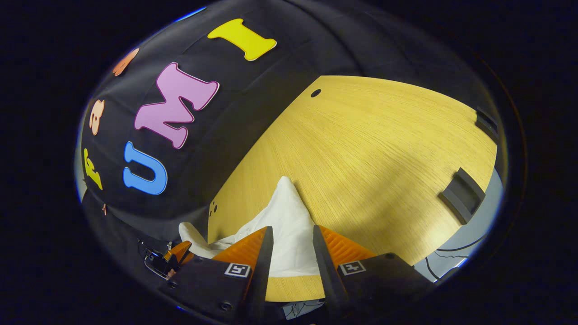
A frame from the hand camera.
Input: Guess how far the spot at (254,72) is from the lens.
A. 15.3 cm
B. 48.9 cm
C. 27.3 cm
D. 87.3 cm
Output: B. 48.9 cm
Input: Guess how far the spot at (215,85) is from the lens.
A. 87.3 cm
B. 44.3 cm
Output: B. 44.3 cm
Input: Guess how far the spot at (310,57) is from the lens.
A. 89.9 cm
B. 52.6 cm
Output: B. 52.6 cm
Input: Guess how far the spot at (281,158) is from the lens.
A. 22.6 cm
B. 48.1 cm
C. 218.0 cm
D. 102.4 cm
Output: B. 48.1 cm
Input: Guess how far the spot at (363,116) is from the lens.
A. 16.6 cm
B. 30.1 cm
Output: B. 30.1 cm
